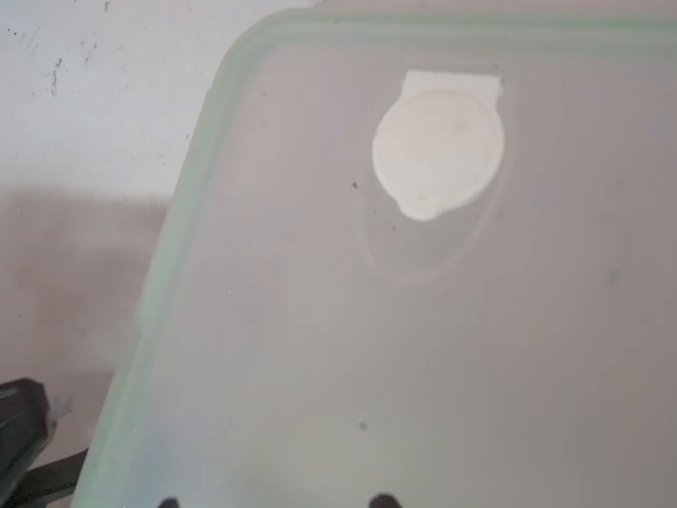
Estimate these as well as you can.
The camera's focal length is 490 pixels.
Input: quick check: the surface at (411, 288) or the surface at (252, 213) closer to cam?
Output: The surface at (411, 288), by the look of it.
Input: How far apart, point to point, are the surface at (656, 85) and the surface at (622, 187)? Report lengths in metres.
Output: My estimate is 0.04 m.
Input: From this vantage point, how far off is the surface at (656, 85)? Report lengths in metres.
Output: Around 0.17 m.
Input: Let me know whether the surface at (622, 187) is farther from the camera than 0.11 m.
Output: Yes
